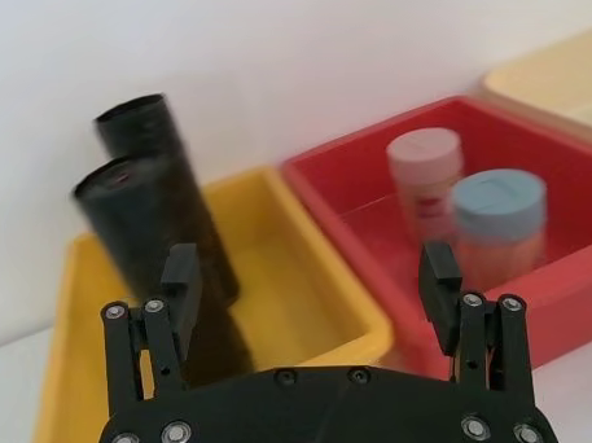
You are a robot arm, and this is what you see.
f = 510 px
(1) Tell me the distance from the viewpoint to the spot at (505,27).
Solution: 46.6 centimeters
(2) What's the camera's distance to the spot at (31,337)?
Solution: 43.1 centimeters
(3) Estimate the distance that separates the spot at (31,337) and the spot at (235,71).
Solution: 28.1 centimeters
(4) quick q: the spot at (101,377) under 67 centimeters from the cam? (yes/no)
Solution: Yes
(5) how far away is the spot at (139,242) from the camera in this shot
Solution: 23.7 centimeters
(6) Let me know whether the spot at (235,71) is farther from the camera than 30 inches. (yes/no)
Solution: No
